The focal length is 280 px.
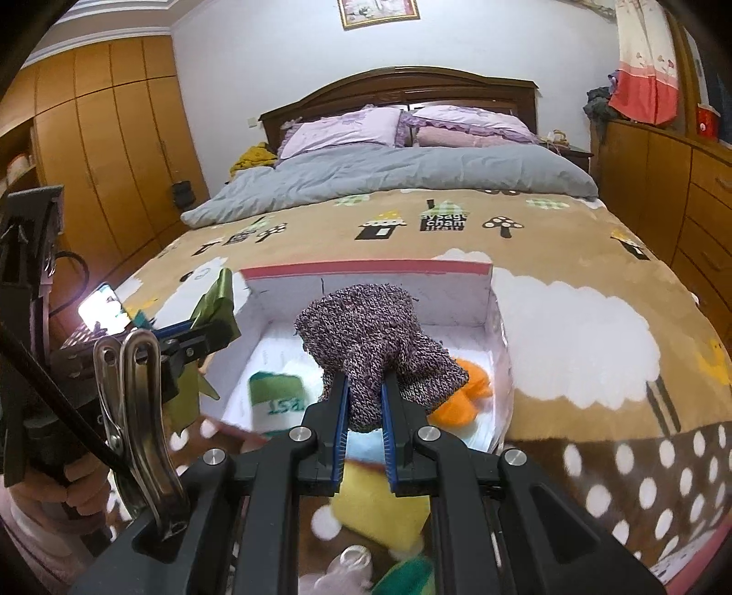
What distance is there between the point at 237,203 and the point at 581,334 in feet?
3.819

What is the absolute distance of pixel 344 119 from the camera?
1.301 metres

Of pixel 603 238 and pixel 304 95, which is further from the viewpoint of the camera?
pixel 304 95

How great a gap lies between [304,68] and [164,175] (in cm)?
149.4

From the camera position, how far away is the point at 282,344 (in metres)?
0.329

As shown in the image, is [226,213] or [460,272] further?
[226,213]

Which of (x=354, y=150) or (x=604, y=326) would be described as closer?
(x=604, y=326)

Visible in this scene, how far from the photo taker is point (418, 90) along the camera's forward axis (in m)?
1.497

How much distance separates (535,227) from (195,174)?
288.0 cm

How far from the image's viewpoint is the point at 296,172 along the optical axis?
104.6 centimetres

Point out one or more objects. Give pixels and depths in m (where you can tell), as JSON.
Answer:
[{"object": "yellow sponge-like block", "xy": [371, 508], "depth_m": 0.146}, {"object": "blanket", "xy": [618, 440]}]

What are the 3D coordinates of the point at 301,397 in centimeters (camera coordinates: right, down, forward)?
(-5.6, 7.7, 22.9)

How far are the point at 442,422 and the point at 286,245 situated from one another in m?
0.549

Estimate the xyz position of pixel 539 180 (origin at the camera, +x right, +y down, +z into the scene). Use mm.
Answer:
(524, -388, 676)

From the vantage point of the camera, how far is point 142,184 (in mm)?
1620

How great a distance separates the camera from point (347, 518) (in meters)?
0.154

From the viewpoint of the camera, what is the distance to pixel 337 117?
4.412 ft

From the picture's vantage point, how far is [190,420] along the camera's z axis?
0.480ft
